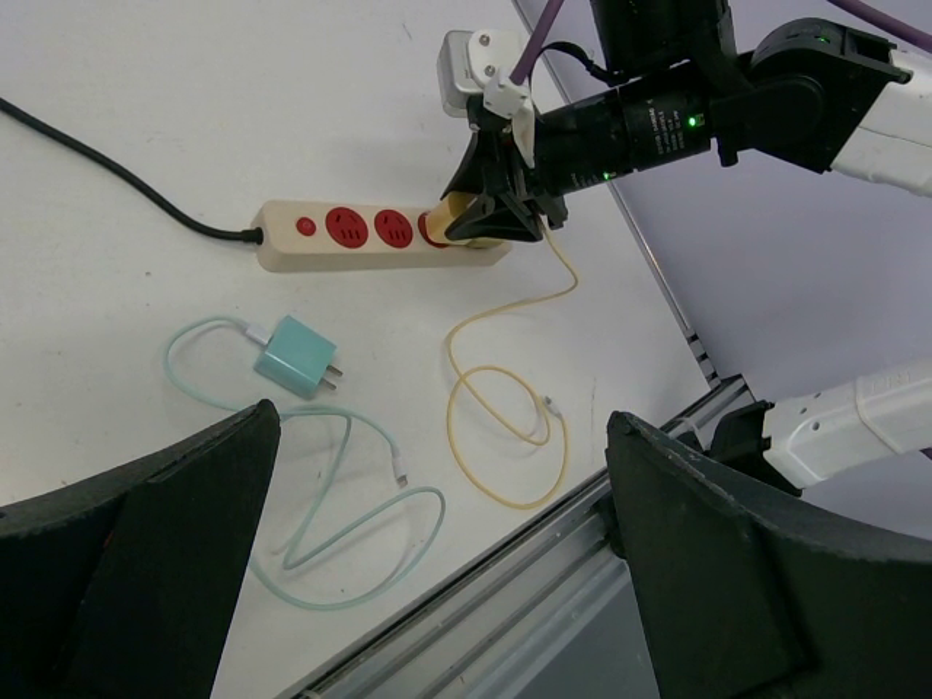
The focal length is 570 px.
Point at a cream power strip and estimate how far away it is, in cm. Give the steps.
Location: (309, 236)
Edges: (382, 207), (382, 268)
Size in pixels = 268 - 207 = 61 px
Actual size ~ 5.1 cm
Depth = focal length * actual size / size in pixels = 570 * 5.1 / 61 = 47.7 cm
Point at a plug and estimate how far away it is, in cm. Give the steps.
Location: (296, 360)
Edges: (248, 329), (325, 373)
Size in pixels = sqrt((325 - 248)**2 + (373 - 329)**2) = 89 px
Actual size ~ 6.6 cm
Depth = focal length * actual size / size in pixels = 570 * 6.6 / 89 = 42.3 cm
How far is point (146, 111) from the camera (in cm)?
42.3
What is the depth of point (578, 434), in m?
0.573
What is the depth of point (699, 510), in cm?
9.0
